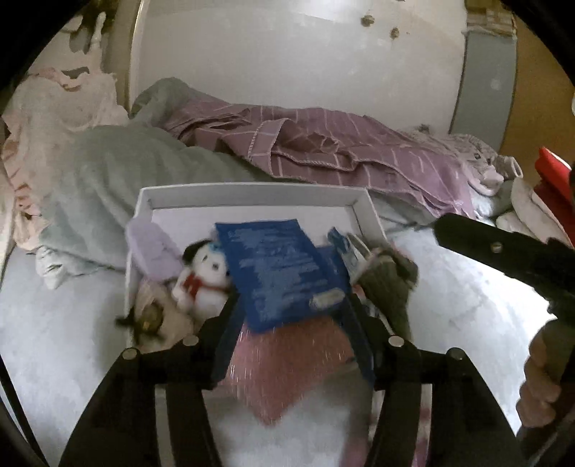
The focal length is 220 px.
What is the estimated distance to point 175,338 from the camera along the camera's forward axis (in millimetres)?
133

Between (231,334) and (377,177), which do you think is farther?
(377,177)

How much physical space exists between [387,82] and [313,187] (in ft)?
3.606

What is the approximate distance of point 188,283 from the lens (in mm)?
160

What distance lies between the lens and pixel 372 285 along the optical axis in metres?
0.191

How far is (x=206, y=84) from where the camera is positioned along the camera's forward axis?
2.392 ft

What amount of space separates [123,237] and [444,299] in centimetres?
44.0

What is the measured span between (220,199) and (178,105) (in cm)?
46.4

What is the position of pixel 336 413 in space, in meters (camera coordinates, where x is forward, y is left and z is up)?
(0.147, -0.039, -0.151)

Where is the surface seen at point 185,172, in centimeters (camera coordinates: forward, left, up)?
(22.9, 12.6, 8.1)

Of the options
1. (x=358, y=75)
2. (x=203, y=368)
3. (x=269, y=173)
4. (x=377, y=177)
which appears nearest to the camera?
(x=203, y=368)

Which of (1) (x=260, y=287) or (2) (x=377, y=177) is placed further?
(2) (x=377, y=177)

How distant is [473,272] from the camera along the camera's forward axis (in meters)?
0.327

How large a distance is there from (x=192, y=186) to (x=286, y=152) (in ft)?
0.421

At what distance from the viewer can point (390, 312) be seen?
7.08 inches

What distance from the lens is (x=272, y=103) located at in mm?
859

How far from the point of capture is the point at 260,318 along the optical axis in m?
0.153
